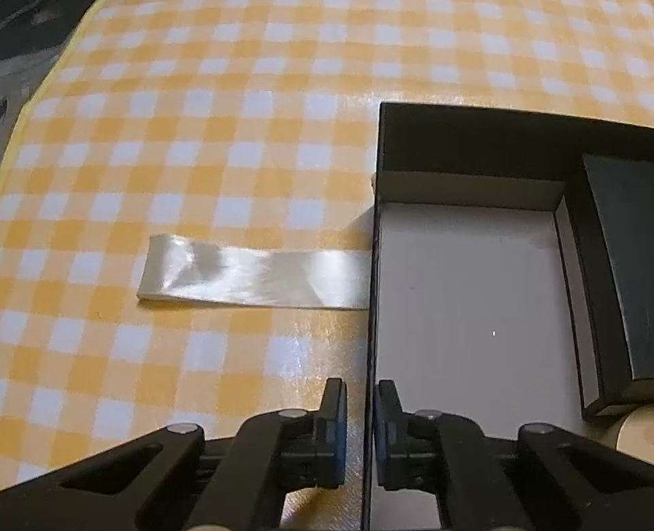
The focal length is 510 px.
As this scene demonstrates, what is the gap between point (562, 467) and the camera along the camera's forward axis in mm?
73

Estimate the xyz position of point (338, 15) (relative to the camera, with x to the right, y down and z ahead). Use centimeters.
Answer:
(0.7, -18.7, 34.6)

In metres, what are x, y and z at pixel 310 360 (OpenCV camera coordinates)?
(-0.008, 0.043, 0.225)

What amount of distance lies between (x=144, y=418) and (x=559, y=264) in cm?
21.4

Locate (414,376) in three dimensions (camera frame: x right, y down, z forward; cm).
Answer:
(3.8, 4.9, 21.7)

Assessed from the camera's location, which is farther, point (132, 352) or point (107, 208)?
point (107, 208)

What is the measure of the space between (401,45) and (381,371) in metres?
0.229

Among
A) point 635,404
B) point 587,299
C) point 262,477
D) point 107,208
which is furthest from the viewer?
point 107,208

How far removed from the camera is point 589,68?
0.315 metres

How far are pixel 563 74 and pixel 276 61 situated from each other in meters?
0.201

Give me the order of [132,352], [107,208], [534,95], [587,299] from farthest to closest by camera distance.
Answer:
[534,95], [107,208], [132,352], [587,299]

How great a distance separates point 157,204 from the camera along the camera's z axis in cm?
27.3

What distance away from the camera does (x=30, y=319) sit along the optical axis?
9.51 inches

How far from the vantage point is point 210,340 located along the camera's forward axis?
0.232 m

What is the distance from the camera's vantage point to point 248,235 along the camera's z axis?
0.852ft

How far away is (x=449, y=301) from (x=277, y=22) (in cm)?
24.7

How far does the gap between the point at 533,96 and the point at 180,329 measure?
260 millimetres

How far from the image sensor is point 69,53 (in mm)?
344

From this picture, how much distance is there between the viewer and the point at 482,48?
0.324m

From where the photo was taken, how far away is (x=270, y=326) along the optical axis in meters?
0.234

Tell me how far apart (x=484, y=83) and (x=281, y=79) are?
134 mm

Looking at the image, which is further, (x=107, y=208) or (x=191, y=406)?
(x=107, y=208)
